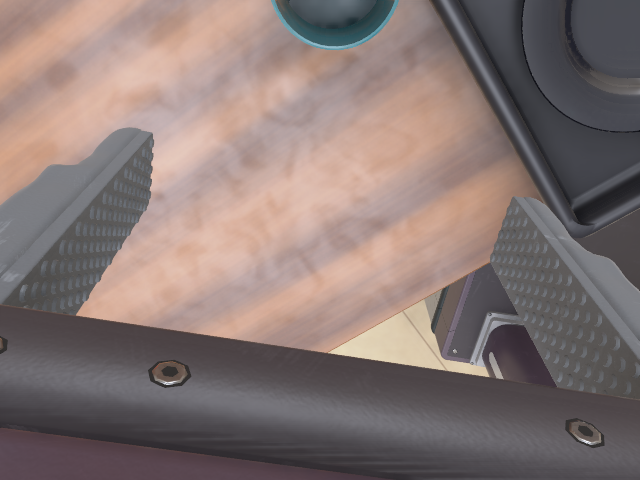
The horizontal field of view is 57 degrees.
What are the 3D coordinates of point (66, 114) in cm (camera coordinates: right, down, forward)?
(-17.9, -8.9, 41.8)

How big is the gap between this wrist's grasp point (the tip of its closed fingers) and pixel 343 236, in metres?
0.28

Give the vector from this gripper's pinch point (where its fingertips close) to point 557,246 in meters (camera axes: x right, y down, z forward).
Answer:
(0.059, 0.014, -0.032)

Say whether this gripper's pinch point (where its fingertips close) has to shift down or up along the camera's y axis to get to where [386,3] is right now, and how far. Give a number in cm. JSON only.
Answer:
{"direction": "up", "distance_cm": 12.2}

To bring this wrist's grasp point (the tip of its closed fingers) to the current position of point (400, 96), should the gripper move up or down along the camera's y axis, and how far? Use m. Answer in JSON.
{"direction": "up", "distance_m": 0.087}

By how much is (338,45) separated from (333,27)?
0.244 feet

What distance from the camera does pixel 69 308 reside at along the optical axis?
0.12 metres

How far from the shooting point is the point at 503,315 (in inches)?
43.29

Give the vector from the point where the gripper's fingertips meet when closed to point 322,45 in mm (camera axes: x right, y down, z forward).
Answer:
(-2, -93, 134)

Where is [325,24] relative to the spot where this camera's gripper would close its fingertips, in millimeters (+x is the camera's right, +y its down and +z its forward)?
(0, -129, 202)

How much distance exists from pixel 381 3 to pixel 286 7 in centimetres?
5.7

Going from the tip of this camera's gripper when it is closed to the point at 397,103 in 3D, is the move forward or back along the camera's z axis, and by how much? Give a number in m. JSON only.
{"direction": "forward", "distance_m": 0.228}

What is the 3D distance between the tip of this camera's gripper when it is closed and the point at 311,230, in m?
0.27

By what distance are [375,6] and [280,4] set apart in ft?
0.24

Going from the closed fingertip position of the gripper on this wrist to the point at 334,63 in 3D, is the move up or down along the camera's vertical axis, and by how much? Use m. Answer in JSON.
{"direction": "up", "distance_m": 0.107}

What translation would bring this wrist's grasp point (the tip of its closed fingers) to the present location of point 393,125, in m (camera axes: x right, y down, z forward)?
(0.049, -0.069, 0.235)

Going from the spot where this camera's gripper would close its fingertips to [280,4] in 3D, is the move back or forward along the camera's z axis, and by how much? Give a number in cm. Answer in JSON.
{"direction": "forward", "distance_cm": 14.6}

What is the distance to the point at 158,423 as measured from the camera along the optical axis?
0.06 meters

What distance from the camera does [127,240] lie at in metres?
0.46

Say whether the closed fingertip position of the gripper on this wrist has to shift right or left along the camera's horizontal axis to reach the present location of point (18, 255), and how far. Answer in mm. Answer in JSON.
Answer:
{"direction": "left", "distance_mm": 56}
